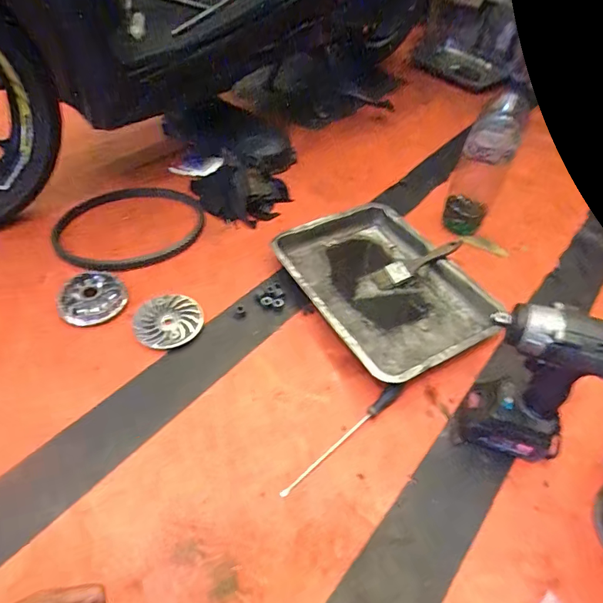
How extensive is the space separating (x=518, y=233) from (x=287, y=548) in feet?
3.51

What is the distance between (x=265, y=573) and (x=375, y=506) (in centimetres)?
16.1

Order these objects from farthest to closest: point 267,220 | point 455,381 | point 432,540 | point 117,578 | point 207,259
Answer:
point 267,220 > point 207,259 > point 455,381 > point 432,540 > point 117,578

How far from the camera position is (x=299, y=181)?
1035mm

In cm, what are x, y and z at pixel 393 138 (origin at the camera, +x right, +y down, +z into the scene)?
(26.1, -46.2, 120.8)

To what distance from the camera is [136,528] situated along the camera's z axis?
52.3 cm

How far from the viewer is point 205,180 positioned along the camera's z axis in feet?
3.32

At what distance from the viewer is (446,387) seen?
694 mm

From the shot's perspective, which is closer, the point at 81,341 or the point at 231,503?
the point at 231,503

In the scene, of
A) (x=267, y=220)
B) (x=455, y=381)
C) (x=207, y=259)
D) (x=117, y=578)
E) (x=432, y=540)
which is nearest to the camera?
(x=117, y=578)

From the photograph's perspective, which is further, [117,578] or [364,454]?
[364,454]

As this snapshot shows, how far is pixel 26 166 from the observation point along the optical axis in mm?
830

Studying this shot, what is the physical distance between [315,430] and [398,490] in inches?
5.46

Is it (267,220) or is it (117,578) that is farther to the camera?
(267,220)

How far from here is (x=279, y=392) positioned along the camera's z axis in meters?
0.67

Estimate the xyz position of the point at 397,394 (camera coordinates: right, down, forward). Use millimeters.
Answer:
(150, 145, 668)

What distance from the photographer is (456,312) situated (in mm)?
798

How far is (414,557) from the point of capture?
51.9 cm

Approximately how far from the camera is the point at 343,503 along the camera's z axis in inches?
22.15

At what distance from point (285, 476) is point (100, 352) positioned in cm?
35.7

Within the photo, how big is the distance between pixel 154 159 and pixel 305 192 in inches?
18.79

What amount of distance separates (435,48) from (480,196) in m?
0.95

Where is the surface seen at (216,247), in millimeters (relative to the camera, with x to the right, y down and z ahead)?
(-174, -111, 872)
